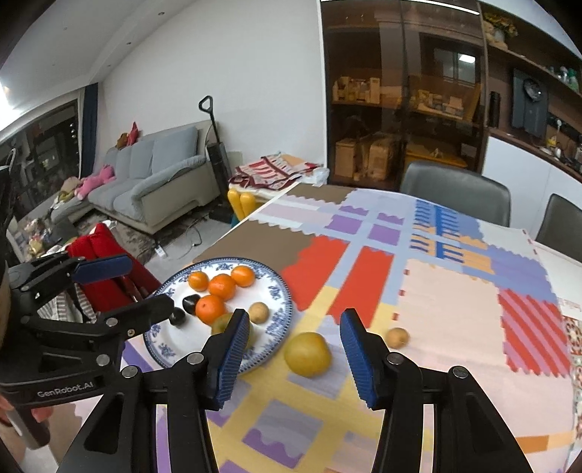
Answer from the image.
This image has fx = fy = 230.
* **viewer distance to the yellow pear at (307,354):** 7.9 inches
* **pixel (301,58) distance from viewpoint:** 49.2 inches
* **sensor-to-pixel (159,130) distance:** 90.1 inches
* **depth to pixel (141,215):** 60.8 inches
* **pixel (301,58) ↔ the yellow pear at (307,354) distance:** 66.8 inches
* **pixel (155,318) distance from lens:** 4.4 inches
* **Euclidean distance pixel (441,291) to pixel (384,260):** 4.4 inches
